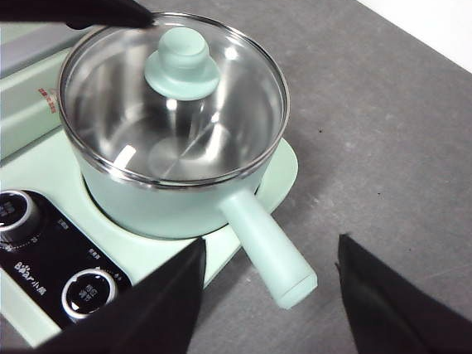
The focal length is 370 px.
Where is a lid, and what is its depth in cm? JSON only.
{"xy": [113, 139], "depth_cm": 26.0}
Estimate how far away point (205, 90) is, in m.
0.25
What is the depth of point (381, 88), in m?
0.55
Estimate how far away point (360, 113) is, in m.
0.51
